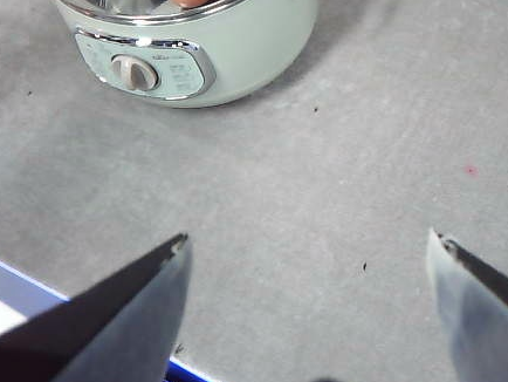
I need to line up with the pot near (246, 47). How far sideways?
0.062 m to the left

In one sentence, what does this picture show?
It shows a gripper's view of a grey surface with a light green electric cooking pot near the top edge.

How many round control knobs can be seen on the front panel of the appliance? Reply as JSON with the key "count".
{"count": 1}

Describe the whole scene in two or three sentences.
A pale green electric pot with a control knob on its front sits on a grey surface, partly cut off by the top of the picture. Two gripper fingers reach in from the lower left and right, and a fingertip shows at the pot's rim. The surface between them is mostly bare, with a few small dark specks and a reddish spot, and there is a blue and white strip at the lower left.

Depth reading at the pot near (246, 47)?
about 0.452 m

